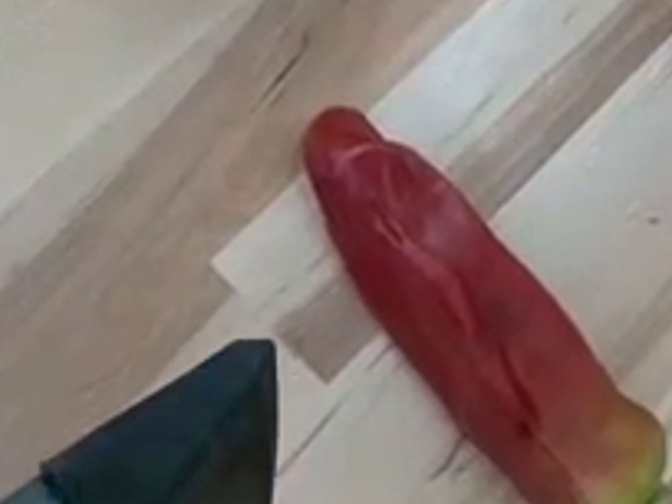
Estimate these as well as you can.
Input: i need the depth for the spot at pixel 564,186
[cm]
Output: 29.5
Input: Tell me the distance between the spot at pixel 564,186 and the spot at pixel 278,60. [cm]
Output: 8.6
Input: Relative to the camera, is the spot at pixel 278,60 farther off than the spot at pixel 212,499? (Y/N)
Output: Y
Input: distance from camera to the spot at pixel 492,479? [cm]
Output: 28.6
